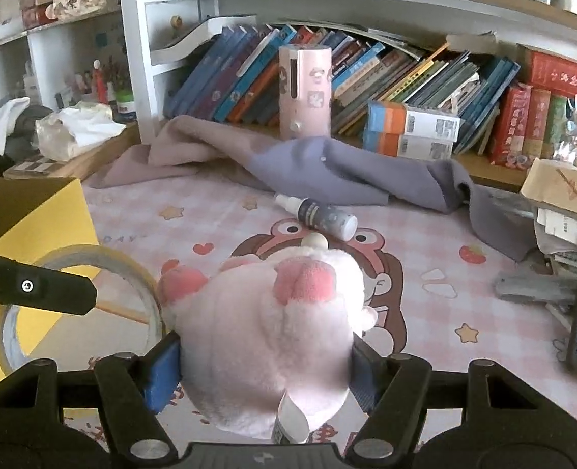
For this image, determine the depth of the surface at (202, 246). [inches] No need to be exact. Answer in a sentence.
The surface at (202, 246) sits 18 inches from the camera.
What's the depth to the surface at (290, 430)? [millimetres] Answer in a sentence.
The distance from the camera to the surface at (290, 430) is 93 millimetres.
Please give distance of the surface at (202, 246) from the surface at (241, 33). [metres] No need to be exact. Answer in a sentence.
The 3D distance between the surface at (202, 246) and the surface at (241, 33) comes to 0.42 metres.
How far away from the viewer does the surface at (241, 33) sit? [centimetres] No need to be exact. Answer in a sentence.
The surface at (241, 33) lies at roughly 62 centimetres from the camera.
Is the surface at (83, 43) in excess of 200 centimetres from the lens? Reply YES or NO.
NO
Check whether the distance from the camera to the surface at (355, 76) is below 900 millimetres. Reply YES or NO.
YES
